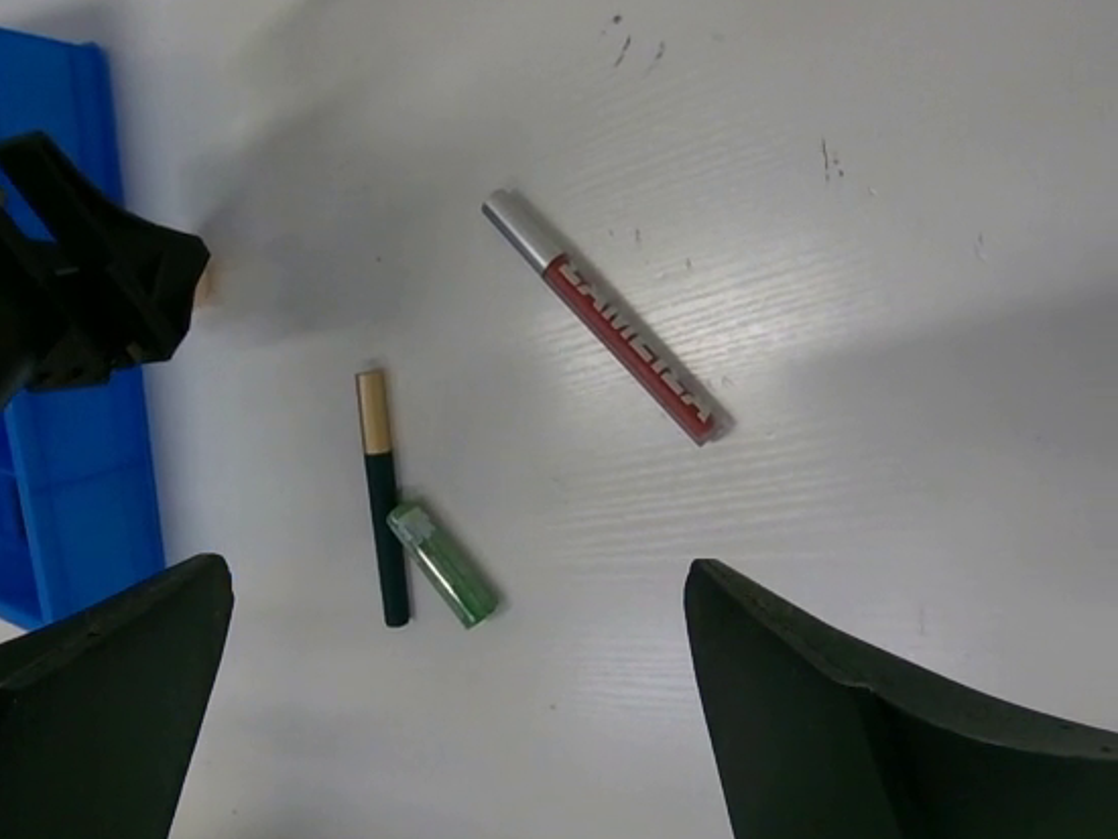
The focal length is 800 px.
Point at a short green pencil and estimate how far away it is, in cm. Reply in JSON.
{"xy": [433, 549], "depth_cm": 38.1}
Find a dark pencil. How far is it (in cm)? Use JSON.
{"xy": [375, 415], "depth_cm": 38.8}
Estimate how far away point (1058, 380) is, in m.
0.24
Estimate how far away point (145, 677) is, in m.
0.12
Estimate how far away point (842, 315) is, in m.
0.27
